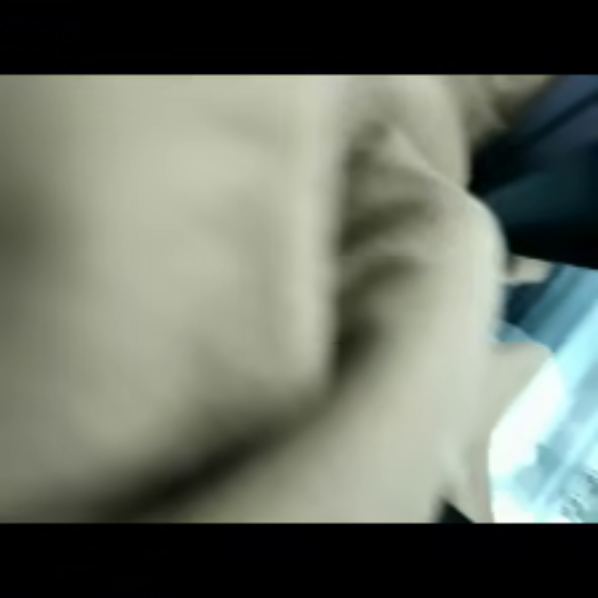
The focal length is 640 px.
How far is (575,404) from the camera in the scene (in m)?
0.448

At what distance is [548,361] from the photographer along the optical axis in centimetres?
39.7

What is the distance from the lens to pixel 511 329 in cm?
38.7

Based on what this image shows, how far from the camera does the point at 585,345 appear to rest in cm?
41.4

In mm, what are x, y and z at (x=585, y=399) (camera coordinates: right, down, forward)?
(216, 63, 450)

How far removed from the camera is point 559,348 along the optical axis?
0.400m

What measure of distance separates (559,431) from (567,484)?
0.123 ft

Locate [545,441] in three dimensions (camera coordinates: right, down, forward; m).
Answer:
(0.182, 0.091, 0.438)

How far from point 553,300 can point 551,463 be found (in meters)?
0.115

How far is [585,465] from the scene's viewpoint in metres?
0.426

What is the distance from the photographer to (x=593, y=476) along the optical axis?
421 millimetres

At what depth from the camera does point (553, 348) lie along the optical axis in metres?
0.397

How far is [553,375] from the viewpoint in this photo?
0.403m

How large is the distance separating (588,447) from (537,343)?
9.9cm

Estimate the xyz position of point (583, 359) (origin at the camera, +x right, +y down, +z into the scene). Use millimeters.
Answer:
(199, 33, 418)
